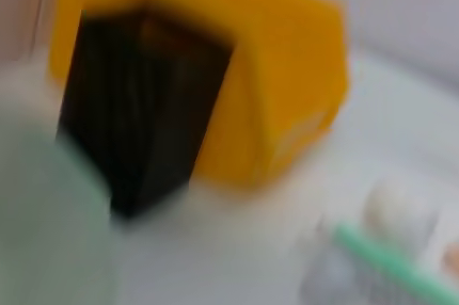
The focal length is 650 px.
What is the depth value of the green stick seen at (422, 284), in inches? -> About 16.4 inches from the camera.
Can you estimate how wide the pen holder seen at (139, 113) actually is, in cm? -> I'd say 9.8 centimetres.
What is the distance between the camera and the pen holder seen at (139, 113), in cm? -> About 38.0 centimetres from the camera.
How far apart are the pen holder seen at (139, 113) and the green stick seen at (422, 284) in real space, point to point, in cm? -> Around 21.3 centimetres.
